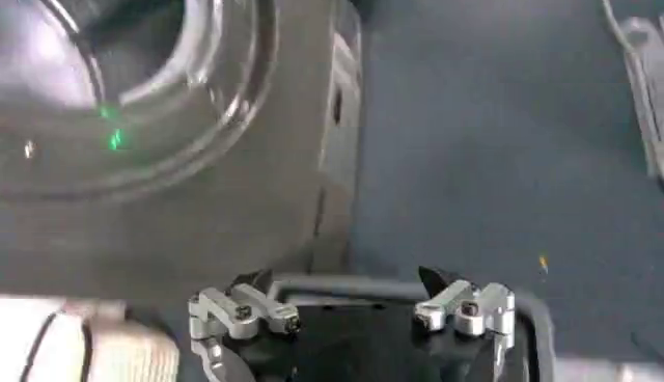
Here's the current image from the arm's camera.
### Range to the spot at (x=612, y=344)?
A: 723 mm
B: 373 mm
B

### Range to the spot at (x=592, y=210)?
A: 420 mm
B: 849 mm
A

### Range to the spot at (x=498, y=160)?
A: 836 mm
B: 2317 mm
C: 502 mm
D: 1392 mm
C

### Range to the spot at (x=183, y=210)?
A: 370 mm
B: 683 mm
A

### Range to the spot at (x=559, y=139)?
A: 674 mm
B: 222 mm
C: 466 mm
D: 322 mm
C

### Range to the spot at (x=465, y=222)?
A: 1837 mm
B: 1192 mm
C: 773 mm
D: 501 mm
D

